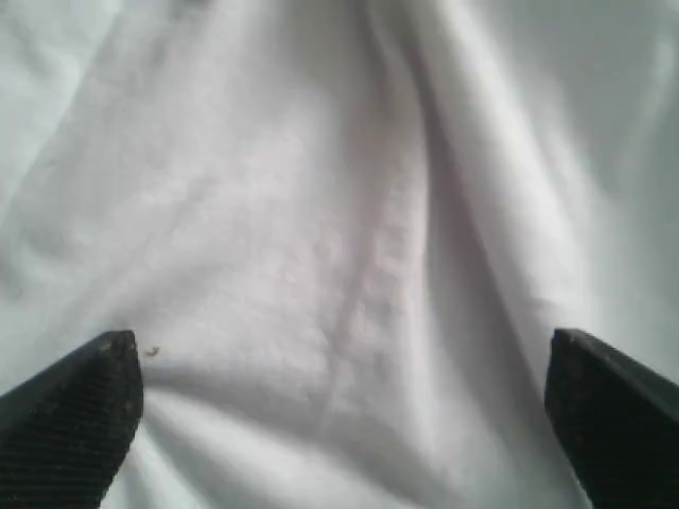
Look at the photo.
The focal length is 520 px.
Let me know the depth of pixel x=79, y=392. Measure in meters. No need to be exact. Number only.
0.09
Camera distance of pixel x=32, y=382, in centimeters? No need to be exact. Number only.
9
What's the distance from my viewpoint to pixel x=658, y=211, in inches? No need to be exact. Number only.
7
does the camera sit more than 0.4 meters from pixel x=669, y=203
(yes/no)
No.
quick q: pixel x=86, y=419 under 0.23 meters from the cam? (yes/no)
Yes.
